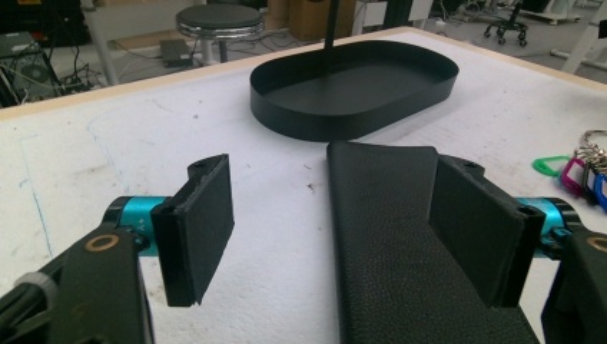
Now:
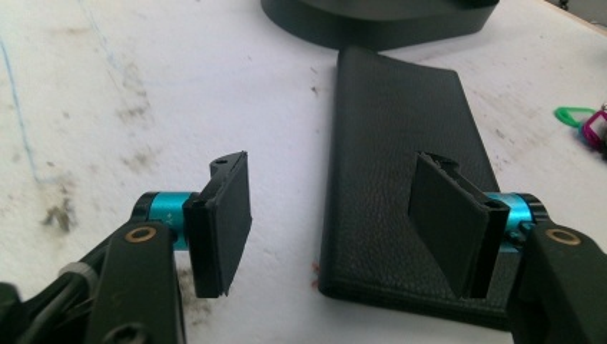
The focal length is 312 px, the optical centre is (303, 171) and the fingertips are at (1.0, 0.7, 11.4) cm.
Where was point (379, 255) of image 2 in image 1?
out of view
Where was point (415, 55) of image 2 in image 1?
[395, 132]
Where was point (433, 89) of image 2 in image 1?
[417, 167]
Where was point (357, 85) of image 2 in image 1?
[348, 178]
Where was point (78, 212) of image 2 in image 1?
out of view
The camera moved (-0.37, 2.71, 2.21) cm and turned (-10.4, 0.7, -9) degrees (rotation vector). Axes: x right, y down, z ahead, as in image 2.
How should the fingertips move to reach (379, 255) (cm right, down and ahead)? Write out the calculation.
In image 1: out of view, so can't triangulate
Depth ≈ 13.7 cm
Right of the camera = (x - centre x) × depth / focal length = (379 - 303) × 13.7 / 312 = 3.3 cm
Down from the camera = (y - centre y) × depth / focal length = (255 - 171) × 13.7 / 312 = 3.7 cm
From the fingertips = (right, down, depth) - fingertips = (3.3, 3.7, 13.7) - (1.0, 0.7, 11.4) = (2.3, 3.0, 2.3) cm
Is that point where the fingertips would close? no
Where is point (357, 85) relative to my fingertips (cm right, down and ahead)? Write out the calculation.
In image 1: (348, 178)
Lens distortion: small
Corrected for the turn = (348, 178) rotated by (10.4, -0.7, 9) degrees = (347, 128)
Shift in y = 128 - 85 = 43 px
Pixels from centre = 128 - 171 = -43 px
Depth = (focal length × move down - pixels from centre × move ahead) / shift = (312 × 2.71 - (-43) × 2.21) / 43 = (845.52 - (-95.03)) / 43 = 940.55 / 43 = 21.9 cm
Right of the camera = (x - centre x) × depth / focal length = (357 - 303) × 21.9 / 312 = 3.8 cm
Down from the camera = (y - centre y) × depth / focal length = (85 - 171) × 21.9 / 312 = -6.0 cm
From the fingertips = (right, down, depth) - fingertips = (3.8, -6.0, 21.9) - (1.0, 0.7, 11.4) = (2.8, -6.7, 10.5) cm
Is that point where the fingertips would close? no
